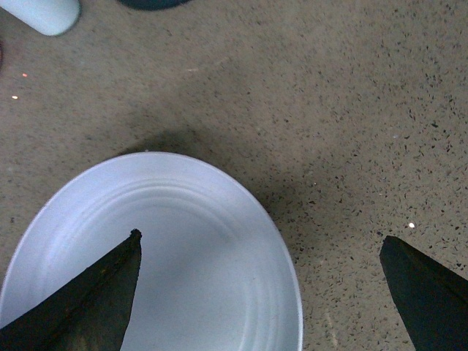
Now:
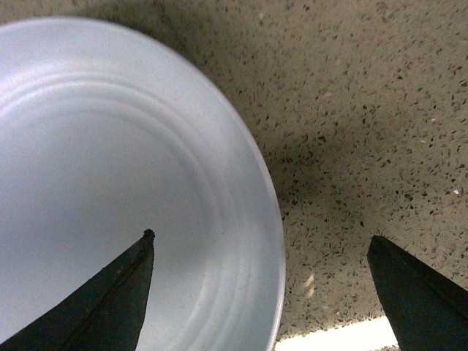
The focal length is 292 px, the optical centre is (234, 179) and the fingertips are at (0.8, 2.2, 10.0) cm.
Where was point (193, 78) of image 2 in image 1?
[214, 173]
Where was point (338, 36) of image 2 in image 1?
[310, 135]
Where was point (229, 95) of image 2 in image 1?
[245, 182]
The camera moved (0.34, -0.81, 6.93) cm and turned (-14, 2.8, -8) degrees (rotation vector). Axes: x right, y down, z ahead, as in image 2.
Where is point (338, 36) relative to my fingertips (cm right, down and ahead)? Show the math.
Same point in image 1: (310, 135)
Lens distortion: small
Without the rotation = (310, 135) rotated by (14, -2.8, 8) degrees = (310, 70)
Parallax in y = 70 - 36 = 34 px
Pixels from centre = 70 - 179 = -109 px
Depth = (focal length * move down - pixels from centre * move ahead) / parallax = (292 * (-0.81) - (-109) * 6.93) / 34 = (-236.52 - (-755.37)) / 34 = 518.85 / 34 = 15.3 cm
Right of the camera = (x - centre x) * depth / focal length = (338 - 234) * 15.3 / 292 = 5.4 cm
Down from the camera = (y - centre y) * depth / focal length = (36 - 179) * 15.3 / 292 = -7.5 cm
Offset = (right, down, depth) - fingertips = (5.4, -7.5, 15.3) - (0.8, 2.2, 10.0) = (4.6, -9.7, 5.3) cm
Would the fingertips close on that exact spot? no
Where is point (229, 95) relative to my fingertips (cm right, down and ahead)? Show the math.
Same point in image 1: (245, 182)
Lens distortion: small
Without the rotation = (245, 182) rotated by (14, -2.8, 8) degrees = (235, 110)
Parallax in y = 110 - 95 = 15 px
Pixels from centre = 110 - 179 = -69 px
Depth = (focal length * move down - pixels from centre * move ahead) / parallax = (292 * (-0.81) - (-69) * 6.93) / 15 = (-236.52 - (-478.17)) / 15 = 241.65 / 15 = 16.1 cm
Right of the camera = (x - centre x) * depth / focal length = (229 - 234) * 16.1 / 292 = -0.3 cm
Down from the camera = (y - centre y) * depth / focal length = (95 - 179) * 16.1 / 292 = -4.6 cm
Offset = (right, down, depth) - fingertips = (-0.3, -4.6, 16.1) - (0.8, 2.2, 10.0) = (-1.1, -6.8, 6.1) cm
Would the fingertips close on that exact spot? no
